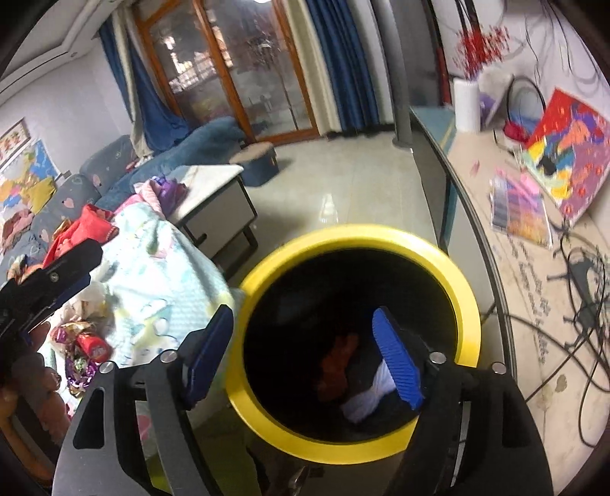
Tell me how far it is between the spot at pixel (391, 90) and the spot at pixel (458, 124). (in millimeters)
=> The spot at pixel (391, 90) and the spot at pixel (458, 124) sit about 903 mm from each other.
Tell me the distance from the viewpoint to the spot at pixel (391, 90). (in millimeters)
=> The picture puts the spot at pixel (391, 90) at a depth of 1243 mm.
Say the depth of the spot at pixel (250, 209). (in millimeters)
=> The estimated depth of the spot at pixel (250, 209) from the camera is 1005 mm.
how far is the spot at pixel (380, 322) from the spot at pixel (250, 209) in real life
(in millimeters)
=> The Euclidean distance from the spot at pixel (250, 209) to the spot at pixel (380, 322) measures 964 mm.
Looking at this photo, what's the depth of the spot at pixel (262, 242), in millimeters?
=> The spot at pixel (262, 242) is at a depth of 1156 mm.
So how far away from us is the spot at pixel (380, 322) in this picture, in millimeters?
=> The distance from the camera to the spot at pixel (380, 322) is 105 mm.
